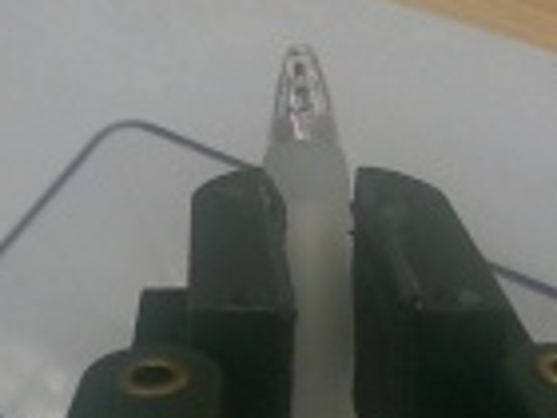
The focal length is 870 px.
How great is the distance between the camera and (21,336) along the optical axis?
25.6 cm

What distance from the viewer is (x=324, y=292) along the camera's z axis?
0.320ft

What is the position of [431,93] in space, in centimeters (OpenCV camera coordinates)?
(5.3, -4.0, 30.4)

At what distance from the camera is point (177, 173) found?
0.292 meters

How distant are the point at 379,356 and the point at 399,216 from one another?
0.055ft

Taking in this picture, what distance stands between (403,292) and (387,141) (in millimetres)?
216

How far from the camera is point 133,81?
1.050 ft

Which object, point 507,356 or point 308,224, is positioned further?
point 308,224

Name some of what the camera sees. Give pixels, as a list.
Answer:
- clear plastic organizer (49, 268)
- slim translucent pen (300, 109)

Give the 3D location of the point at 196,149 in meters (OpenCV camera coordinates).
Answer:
(-0.028, -0.020, 0.298)

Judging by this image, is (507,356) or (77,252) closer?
(507,356)

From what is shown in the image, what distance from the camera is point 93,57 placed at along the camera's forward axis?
1.082 feet

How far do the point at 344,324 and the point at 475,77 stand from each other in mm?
227

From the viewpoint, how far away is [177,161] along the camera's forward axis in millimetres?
295

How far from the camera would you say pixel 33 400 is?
0.243 meters

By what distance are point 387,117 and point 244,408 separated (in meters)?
0.229

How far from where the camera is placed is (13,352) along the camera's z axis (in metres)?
0.253
